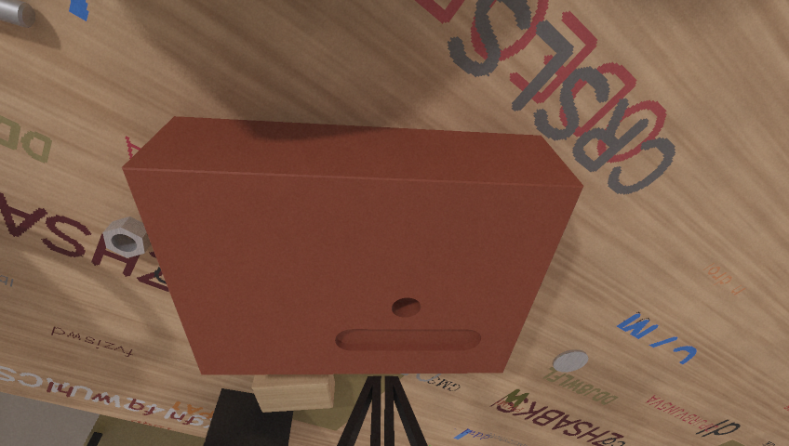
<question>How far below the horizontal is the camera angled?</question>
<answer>53 degrees</answer>
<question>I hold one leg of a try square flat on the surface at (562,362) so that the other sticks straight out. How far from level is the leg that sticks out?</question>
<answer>89 degrees</answer>
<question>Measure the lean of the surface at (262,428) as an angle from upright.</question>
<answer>0 degrees</answer>
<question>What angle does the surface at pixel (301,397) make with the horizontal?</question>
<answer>0 degrees</answer>
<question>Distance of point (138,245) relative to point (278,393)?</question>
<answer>4.8 inches</answer>
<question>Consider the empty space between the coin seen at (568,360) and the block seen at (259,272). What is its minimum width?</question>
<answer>3.0 inches</answer>
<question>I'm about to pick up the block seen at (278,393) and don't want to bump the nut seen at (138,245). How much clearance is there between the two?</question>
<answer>4.1 inches</answer>
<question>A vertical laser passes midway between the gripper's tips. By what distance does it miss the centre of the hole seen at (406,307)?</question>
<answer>0.7 inches</answer>
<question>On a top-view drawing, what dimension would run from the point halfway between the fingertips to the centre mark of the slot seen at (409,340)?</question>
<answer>1.5 inches</answer>
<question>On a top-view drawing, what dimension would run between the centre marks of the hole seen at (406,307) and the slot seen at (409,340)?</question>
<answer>0.9 inches</answer>
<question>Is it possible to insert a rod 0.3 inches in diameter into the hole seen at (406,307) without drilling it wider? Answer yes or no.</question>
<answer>yes</answer>
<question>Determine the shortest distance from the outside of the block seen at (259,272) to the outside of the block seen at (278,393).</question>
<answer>1.8 inches</answer>
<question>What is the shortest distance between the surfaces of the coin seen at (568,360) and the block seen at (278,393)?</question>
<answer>5.9 inches</answer>
